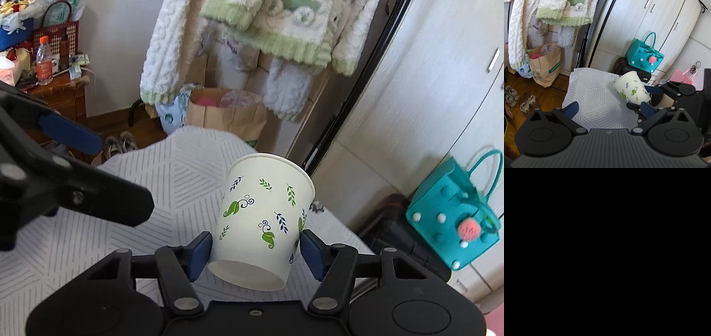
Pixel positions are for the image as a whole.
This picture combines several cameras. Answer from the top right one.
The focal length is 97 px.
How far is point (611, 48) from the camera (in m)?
0.890
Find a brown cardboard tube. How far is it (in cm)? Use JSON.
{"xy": [667, 100], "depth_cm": 23.4}
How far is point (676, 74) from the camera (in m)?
0.934
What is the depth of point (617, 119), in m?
0.207
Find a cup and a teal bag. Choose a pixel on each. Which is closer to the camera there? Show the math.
Cup: at (631, 89), depth ≈ 22.0 cm
Teal bag: at (645, 59), depth ≈ 77.1 cm
Compare the depths: 22.0 < 77.1
Answer: cup
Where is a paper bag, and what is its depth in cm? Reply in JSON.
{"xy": [545, 64], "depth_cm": 66.0}
